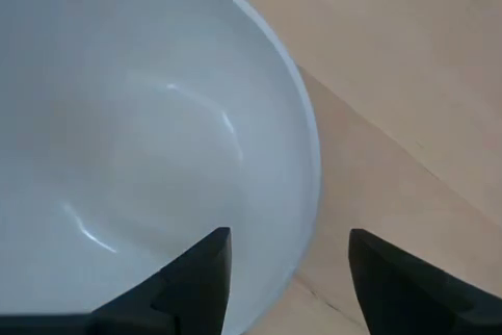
(1) How far in the gripper's pointing direction does the top white bowl at pixel (126, 139) lie beyond the fingertips?
Solution: The fingertips would draw level with the top white bowl at pixel (126, 139) after a forward move of 3.2 inches.
(2) am I lined up on the top white bowl at pixel (126, 139) to within 2 inches
(Y/N)
Solution: N
